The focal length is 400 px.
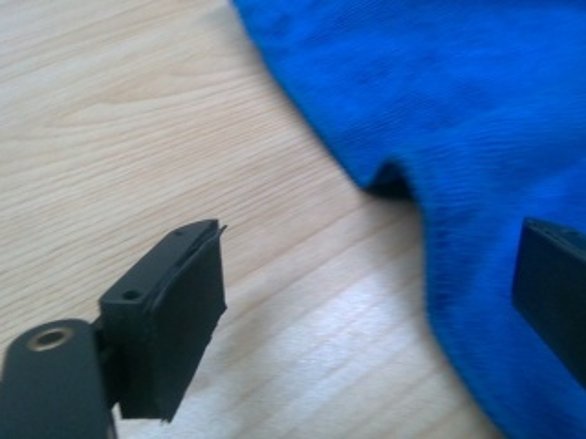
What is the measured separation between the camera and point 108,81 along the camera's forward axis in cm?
18.0

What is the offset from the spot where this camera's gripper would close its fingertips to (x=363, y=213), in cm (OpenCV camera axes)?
(0.5, -1.0, 2.1)

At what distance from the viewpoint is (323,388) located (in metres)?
0.107

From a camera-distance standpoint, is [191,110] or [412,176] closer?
[412,176]

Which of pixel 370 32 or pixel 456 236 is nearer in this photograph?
pixel 456 236

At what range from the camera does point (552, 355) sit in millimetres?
88

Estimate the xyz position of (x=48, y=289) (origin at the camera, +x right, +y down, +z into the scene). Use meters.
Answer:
(-0.077, 0.022, 0.131)

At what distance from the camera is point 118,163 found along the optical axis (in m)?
0.155

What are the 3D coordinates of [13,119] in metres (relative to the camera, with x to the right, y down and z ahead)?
(-0.114, -0.041, 0.173)

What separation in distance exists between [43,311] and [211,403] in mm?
61

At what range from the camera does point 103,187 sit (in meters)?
0.150

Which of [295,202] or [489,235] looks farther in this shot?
[295,202]

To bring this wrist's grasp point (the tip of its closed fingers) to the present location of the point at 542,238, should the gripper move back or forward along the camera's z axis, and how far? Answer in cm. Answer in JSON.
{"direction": "back", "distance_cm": 3.3}

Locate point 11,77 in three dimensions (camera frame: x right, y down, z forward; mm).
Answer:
(-124, -63, 187)

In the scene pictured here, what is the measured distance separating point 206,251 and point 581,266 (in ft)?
0.239

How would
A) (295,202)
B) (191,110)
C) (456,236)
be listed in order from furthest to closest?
(191,110) > (295,202) > (456,236)

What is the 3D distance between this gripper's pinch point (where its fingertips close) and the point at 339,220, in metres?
0.022

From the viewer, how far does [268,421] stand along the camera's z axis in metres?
0.105

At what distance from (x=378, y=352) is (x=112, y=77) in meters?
0.159

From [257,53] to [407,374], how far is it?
0.146 meters

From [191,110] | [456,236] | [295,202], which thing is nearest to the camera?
[456,236]

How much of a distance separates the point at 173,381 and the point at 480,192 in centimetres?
8.6

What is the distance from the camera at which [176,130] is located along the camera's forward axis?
0.528 feet

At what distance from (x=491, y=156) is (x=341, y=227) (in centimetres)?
5.1

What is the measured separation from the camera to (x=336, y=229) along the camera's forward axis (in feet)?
0.429

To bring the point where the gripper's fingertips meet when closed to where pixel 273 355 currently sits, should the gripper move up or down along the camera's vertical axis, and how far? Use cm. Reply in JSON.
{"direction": "down", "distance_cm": 3.1}

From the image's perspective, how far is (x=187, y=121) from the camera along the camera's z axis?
16.3cm
